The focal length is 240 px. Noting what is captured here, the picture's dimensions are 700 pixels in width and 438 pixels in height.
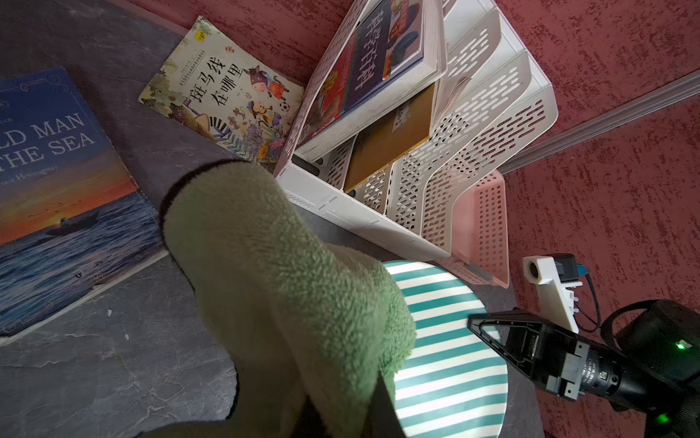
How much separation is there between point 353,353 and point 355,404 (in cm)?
1.1

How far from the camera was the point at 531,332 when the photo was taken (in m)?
0.296

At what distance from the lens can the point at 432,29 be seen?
273 mm

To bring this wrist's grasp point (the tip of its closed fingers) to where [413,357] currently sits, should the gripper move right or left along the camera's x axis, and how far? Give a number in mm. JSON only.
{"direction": "right", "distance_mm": 80}

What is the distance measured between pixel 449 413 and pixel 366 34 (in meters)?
0.483

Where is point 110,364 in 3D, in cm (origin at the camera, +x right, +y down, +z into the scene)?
(-23.8, 13.9, 24.5)

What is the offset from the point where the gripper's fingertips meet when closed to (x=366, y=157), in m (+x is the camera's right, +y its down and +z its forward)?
(0.026, -0.126, 0.237)

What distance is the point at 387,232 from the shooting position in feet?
1.362

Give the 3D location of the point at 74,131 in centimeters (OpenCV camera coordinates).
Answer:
(-28.9, -8.5, 25.9)

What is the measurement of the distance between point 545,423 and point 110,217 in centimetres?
103.0

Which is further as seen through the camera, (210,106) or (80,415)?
(210,106)

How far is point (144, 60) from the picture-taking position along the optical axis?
33.3cm

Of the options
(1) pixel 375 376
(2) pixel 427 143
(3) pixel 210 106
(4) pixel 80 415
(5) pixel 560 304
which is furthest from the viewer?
(2) pixel 427 143

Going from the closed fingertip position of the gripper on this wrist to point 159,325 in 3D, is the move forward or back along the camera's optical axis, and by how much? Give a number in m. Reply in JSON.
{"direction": "forward", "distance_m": 0.178}

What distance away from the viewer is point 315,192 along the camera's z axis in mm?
355

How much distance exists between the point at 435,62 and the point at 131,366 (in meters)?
0.435

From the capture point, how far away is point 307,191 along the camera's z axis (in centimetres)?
35.8

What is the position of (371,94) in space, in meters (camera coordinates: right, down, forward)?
(0.028, -0.134, 0.287)

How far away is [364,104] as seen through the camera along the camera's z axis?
0.302 meters

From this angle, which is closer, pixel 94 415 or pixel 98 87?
pixel 94 415

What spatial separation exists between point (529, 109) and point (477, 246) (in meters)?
0.329

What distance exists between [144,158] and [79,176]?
0.064 m

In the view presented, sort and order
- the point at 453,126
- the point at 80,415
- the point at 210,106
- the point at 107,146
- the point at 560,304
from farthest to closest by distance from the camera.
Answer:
the point at 453,126 → the point at 210,106 → the point at 560,304 → the point at 107,146 → the point at 80,415

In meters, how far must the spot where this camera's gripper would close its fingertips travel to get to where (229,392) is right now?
0.281

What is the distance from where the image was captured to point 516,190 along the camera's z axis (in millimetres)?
802

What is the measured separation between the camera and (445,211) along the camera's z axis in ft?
1.621

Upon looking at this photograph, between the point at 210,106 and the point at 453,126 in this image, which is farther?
the point at 453,126
